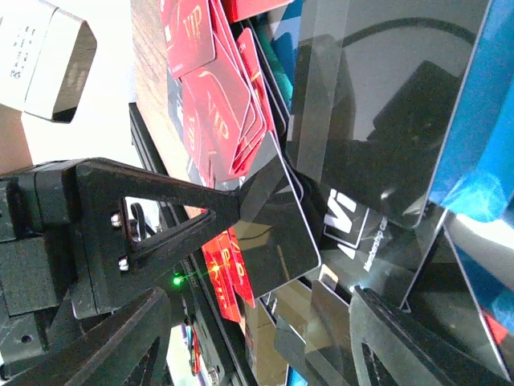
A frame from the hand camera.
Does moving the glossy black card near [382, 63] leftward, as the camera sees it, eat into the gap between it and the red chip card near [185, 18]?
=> yes
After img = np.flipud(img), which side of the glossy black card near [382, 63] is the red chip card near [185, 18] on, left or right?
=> left
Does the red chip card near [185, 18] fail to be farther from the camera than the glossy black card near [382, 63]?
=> no
